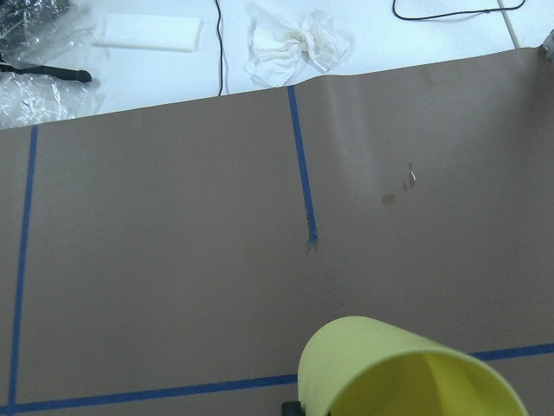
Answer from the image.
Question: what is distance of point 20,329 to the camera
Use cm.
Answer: approx. 51.9 cm

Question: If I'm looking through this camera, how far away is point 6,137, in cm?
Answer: approx. 61.4 cm

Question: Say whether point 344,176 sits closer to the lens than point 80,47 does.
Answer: yes

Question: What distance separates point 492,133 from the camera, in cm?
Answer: approx. 53.8 cm

